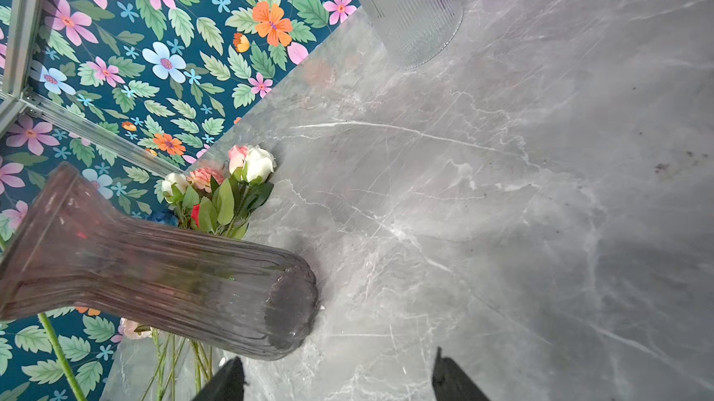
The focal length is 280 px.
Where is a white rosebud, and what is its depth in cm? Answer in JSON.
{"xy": [259, 161], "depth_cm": 42.6}
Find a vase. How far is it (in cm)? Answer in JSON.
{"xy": [229, 293], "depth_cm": 22.7}
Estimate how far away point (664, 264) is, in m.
0.137
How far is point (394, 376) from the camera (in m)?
0.203
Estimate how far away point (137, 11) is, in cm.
53.9
